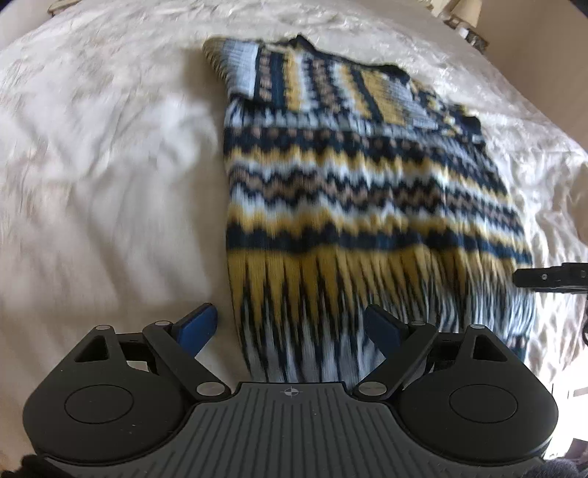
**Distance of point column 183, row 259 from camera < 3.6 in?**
Nope.

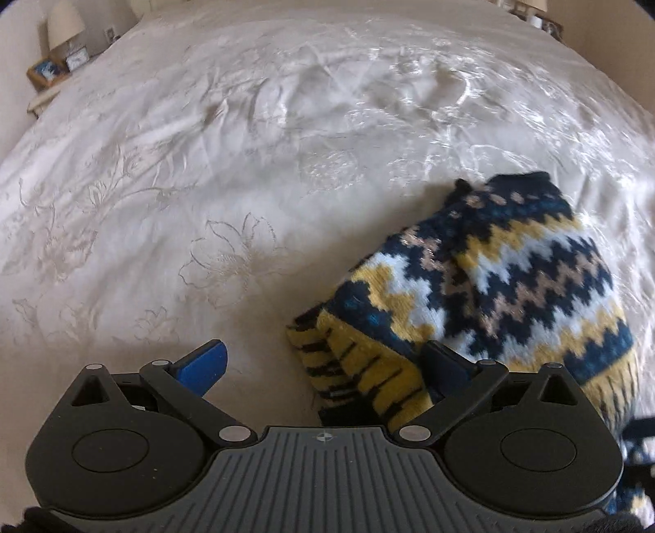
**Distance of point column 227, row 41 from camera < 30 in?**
Yep.

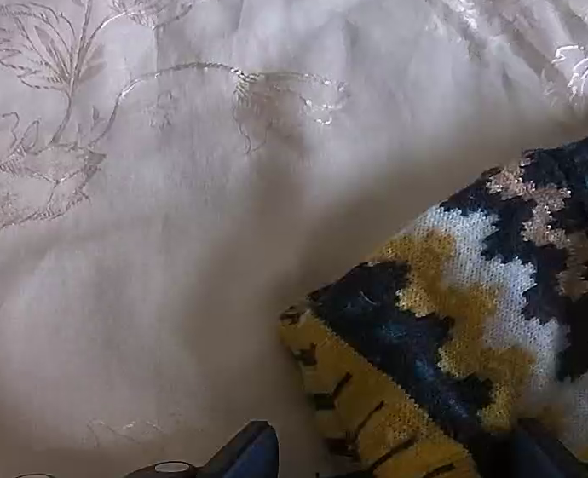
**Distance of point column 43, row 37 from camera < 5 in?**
Nope.

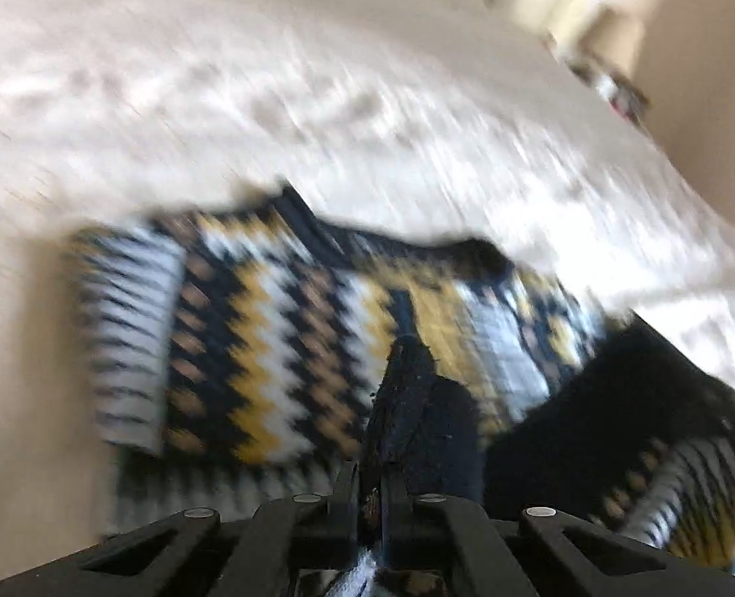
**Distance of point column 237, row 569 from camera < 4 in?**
Yep.

